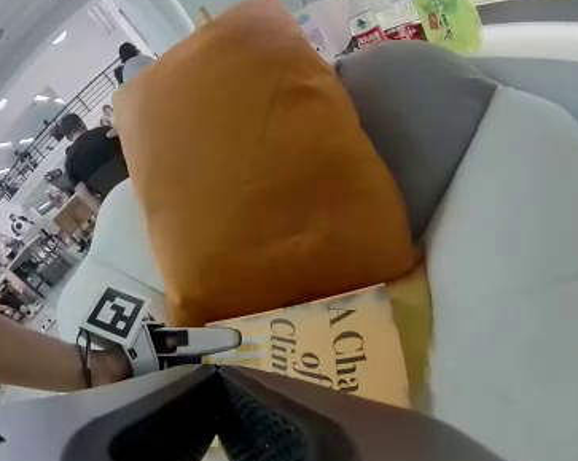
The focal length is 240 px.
[INFO] the point at [217, 143] depth (from camera): 290 millimeters
[INFO] the grey cushion at [414, 112] depth (from camera): 326 millimeters
[INFO] the point at [102, 328] or the point at [214, 42] farther away: the point at [214, 42]
